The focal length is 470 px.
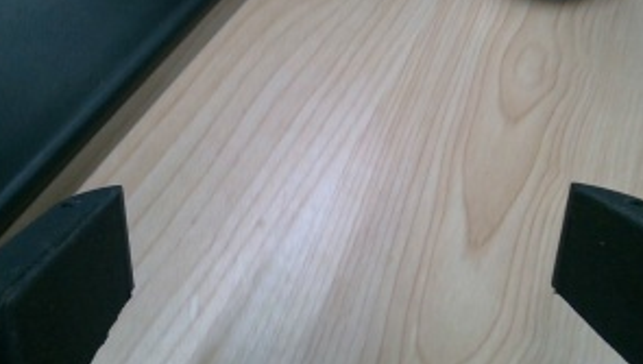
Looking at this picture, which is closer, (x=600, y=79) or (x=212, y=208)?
(x=212, y=208)

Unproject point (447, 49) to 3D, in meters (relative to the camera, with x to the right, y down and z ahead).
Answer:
(0.058, -0.061, 0.221)

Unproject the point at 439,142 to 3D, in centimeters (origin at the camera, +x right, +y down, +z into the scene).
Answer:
(4.6, -1.6, 19.1)

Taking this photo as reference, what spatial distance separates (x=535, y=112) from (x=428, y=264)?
0.293 feet

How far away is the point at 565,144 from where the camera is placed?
0.640 feet

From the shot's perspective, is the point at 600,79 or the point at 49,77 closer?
the point at 49,77

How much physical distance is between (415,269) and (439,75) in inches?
3.70

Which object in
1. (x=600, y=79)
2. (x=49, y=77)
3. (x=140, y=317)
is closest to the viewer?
(x=140, y=317)

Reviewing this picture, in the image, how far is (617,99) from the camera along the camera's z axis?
212 mm

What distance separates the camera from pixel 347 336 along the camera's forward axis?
146 mm

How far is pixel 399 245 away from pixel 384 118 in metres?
0.057

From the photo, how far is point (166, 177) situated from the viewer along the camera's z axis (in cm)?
17.2

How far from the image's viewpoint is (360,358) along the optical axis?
14.3cm

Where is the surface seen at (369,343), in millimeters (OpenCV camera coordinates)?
(14, 49, 145)

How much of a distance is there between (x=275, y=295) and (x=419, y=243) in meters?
0.053

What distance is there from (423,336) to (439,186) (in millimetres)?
57

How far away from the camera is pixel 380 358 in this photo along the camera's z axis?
14.3cm

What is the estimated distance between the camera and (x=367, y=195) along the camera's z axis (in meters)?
0.175

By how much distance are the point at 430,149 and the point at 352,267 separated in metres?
0.060

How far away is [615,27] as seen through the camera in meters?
0.238

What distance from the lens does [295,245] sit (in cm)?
16.1

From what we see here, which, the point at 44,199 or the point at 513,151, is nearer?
the point at 44,199

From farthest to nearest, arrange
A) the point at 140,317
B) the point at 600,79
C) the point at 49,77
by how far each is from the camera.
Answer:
the point at 600,79
the point at 49,77
the point at 140,317
